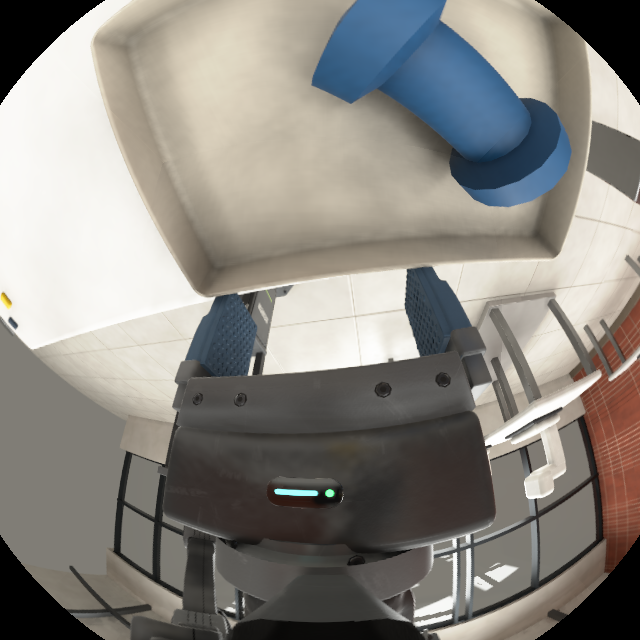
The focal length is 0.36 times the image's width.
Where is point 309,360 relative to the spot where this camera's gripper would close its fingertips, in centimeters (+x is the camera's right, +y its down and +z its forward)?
(-7.7, 30.5, 151.9)

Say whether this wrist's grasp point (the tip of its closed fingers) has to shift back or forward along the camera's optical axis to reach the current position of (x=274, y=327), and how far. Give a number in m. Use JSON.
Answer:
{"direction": "forward", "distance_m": 1.246}

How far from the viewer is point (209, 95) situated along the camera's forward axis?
5.9 cm

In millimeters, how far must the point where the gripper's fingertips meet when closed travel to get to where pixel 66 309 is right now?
310

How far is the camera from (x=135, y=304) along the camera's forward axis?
0.158 m

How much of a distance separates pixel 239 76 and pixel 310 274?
0.101 metres

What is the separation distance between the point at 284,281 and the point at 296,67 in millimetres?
101

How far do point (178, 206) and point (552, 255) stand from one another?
216 millimetres

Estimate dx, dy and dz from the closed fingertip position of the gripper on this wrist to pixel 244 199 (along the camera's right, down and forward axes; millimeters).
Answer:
(-39, -46, -29)

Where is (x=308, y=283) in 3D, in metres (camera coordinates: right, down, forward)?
(-0.056, -0.179, 1.127)

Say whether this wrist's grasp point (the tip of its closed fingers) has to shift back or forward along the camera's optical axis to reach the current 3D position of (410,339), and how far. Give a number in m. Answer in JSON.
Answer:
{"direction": "forward", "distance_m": 1.339}

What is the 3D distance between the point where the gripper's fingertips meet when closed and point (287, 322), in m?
1.227

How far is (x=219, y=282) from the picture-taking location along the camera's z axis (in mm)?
119

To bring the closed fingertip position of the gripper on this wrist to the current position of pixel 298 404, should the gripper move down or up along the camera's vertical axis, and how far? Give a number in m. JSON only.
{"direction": "down", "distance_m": 0.038}

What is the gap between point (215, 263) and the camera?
0.128 meters

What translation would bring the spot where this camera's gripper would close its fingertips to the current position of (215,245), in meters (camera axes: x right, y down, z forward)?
(-0.062, -0.029, -0.010)

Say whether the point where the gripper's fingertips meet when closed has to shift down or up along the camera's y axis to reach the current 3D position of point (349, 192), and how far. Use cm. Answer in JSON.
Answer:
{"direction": "up", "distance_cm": 4.8}

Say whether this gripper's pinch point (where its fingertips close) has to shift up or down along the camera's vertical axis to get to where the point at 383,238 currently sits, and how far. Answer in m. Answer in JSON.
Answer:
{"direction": "up", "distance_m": 0.030}

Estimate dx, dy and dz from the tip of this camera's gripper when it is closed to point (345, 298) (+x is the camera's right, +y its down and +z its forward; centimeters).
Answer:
(13.1, -9.8, 107.0)

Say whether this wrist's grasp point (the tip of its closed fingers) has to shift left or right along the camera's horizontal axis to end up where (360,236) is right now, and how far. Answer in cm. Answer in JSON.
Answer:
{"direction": "right", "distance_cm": 2.0}
